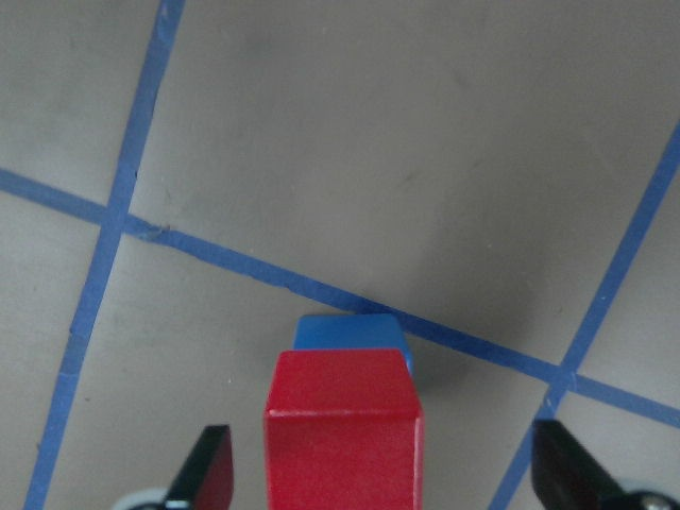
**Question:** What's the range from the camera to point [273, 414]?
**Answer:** 15.0 cm

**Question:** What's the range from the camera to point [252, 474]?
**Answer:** 26.0 cm

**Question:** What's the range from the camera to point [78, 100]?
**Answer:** 21.9 cm

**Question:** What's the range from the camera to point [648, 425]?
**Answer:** 25.8 cm

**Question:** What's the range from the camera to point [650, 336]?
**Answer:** 24.8 cm

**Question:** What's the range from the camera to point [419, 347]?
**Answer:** 24.6 cm

